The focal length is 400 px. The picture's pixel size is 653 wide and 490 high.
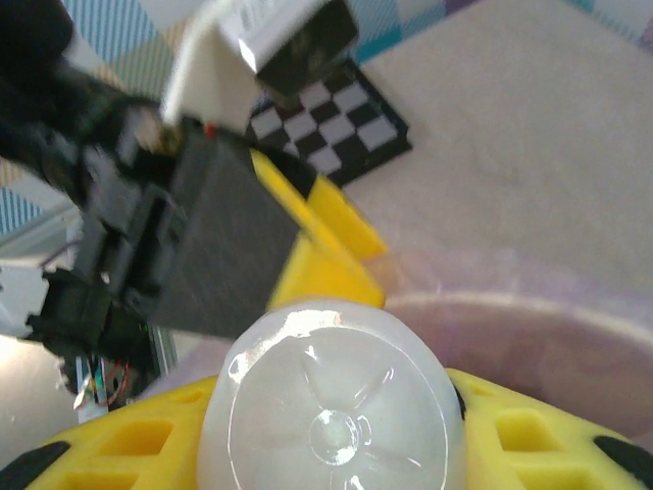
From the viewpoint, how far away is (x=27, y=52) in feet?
0.460

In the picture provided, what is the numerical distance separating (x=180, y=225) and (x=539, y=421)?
0.334 feet

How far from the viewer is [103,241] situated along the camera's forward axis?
0.422ft

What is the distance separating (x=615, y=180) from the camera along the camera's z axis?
441 mm

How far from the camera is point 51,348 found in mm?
406

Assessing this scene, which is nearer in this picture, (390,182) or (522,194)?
(522,194)

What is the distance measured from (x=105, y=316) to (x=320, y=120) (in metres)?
0.363

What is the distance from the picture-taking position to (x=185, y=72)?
0.464 feet

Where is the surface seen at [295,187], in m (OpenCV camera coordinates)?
(-0.013, -0.028, 0.193)

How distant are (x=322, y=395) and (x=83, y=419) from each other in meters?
0.543

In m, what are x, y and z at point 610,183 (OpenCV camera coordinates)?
(0.321, -0.070, 0.440)

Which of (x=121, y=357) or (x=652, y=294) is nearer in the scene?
(x=652, y=294)

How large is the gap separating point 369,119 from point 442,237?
0.603 ft

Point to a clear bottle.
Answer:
(332, 409)

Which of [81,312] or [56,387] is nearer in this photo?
[81,312]

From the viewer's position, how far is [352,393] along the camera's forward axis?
0.234ft

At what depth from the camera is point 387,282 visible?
178 mm

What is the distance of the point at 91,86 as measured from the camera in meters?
0.169
